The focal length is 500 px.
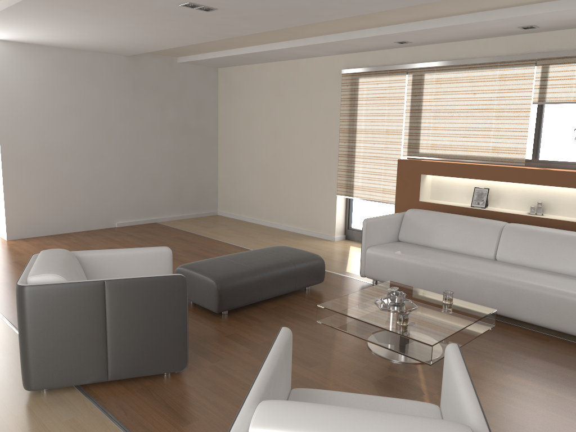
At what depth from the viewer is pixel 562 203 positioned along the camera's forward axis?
499 cm

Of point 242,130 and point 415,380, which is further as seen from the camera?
point 242,130

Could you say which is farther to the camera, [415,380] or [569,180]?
[569,180]

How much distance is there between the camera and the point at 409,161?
589cm

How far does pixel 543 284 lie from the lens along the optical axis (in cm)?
388

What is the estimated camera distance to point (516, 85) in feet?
16.5

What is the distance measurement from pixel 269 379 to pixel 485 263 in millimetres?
3299

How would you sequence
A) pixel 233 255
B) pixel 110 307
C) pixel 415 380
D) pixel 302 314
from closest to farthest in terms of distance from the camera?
pixel 110 307 < pixel 415 380 < pixel 302 314 < pixel 233 255

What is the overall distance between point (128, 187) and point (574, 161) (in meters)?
5.89

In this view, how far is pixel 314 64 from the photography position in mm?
6919

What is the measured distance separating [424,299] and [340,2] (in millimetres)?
2383

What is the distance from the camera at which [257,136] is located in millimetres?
7910

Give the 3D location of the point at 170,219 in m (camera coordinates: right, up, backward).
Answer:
(-1.93, -0.05, -8.15)

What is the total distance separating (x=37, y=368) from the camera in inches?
108

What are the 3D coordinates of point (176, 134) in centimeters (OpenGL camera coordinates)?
(-180, 131, -803)

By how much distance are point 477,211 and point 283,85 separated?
3474 mm

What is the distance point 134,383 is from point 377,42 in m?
4.40

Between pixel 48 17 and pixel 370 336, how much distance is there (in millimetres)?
4160

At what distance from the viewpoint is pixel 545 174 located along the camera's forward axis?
15.9ft

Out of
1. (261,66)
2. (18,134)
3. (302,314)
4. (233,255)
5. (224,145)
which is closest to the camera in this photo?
(302,314)

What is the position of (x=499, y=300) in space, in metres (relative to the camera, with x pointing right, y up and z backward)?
(1.73, -0.69, -4.06)

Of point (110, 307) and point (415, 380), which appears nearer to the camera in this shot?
point (110, 307)

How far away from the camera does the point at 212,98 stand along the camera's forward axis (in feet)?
27.6
